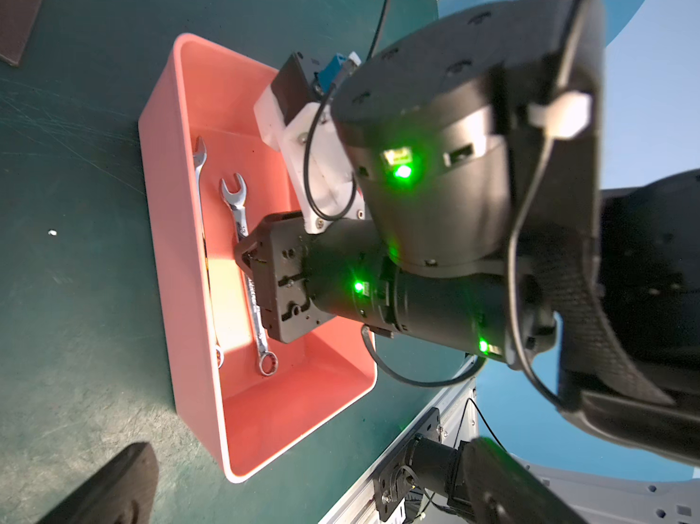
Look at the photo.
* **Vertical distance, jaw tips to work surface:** 17.3 centimeters
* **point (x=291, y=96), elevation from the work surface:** 10.9 centimeters
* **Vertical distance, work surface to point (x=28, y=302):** 0.0 centimeters
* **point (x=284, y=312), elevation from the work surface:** 9.7 centimeters
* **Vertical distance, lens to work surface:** 24.0 centimeters
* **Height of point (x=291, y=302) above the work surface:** 9.9 centimeters
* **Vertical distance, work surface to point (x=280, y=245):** 10.0 centimeters
